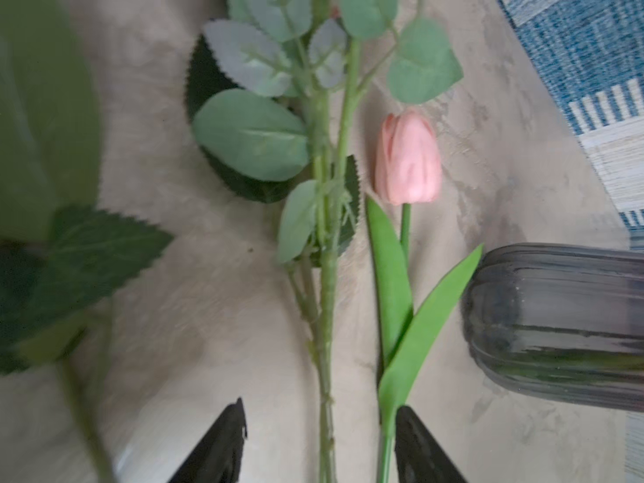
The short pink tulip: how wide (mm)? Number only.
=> 31
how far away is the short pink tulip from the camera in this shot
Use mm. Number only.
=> 142
